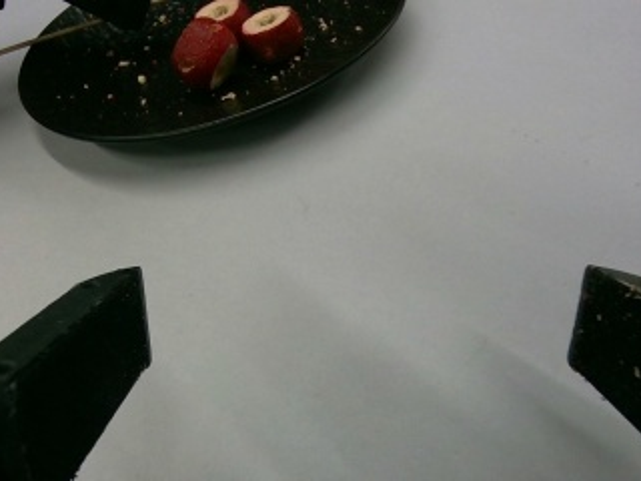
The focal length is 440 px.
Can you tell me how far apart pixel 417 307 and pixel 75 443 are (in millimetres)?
96

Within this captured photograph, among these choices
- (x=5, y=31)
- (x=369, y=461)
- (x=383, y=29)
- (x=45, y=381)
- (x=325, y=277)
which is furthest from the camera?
(x=5, y=31)

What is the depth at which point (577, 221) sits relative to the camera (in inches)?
5.57

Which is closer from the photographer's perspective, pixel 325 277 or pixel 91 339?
pixel 91 339

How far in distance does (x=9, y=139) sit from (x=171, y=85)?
0.323 feet

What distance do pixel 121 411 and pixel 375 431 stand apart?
7.6cm

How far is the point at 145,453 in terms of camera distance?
0.121m

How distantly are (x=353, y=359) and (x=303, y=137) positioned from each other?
0.340 ft

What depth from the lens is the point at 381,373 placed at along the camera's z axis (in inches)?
4.86

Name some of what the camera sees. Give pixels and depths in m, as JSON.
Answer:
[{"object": "plate", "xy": [97, 103], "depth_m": 0.209}]

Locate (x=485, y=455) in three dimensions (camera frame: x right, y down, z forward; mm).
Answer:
(41, 53, 107)

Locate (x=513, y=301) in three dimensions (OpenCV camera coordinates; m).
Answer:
(0.057, 0.018, 0.129)

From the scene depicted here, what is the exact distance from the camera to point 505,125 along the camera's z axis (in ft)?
0.567

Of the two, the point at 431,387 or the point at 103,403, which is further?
the point at 431,387

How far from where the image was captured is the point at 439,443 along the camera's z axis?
11.0cm

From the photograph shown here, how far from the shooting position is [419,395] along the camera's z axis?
0.118m

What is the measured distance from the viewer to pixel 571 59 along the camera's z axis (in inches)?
7.43

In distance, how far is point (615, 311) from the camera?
7.6 centimetres
